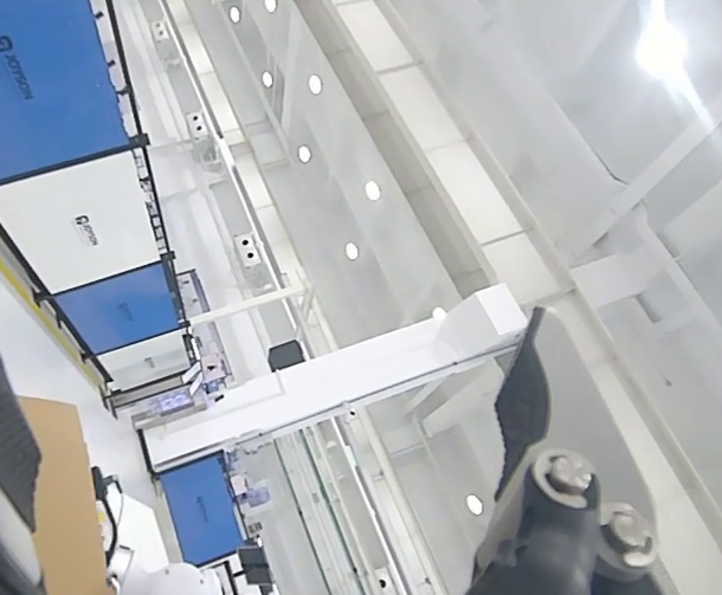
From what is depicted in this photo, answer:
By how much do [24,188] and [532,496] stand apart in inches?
142.42

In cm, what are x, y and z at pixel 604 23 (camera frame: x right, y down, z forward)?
(177.9, -203.3, 444.1)

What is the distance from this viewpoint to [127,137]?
120.56 inches

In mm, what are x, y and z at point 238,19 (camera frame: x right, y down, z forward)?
(-1669, -3896, 7602)

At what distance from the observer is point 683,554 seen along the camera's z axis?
498.3 centimetres

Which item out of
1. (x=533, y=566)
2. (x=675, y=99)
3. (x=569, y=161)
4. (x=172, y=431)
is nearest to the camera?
(x=533, y=566)

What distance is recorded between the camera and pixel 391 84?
589.9 cm

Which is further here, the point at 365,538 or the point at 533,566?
the point at 365,538

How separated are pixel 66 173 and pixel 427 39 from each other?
163.76 inches

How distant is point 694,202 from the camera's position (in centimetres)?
440.4

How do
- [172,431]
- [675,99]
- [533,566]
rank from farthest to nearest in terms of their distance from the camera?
[172,431] → [675,99] → [533,566]

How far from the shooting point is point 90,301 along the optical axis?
4322mm

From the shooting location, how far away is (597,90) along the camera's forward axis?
4.708 meters

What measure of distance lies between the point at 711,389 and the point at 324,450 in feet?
13.903

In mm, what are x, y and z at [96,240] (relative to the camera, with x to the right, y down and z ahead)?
(-1834, -401, 3713)

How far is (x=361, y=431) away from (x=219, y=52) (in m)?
5.465

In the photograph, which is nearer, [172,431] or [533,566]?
[533,566]

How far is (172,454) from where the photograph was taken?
20.947 ft

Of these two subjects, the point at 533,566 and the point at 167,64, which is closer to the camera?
the point at 533,566

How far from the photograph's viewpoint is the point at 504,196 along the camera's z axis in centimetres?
577.7

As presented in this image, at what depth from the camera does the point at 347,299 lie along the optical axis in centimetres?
741.6

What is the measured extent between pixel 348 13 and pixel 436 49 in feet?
3.422

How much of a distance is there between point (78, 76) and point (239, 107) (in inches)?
206.65
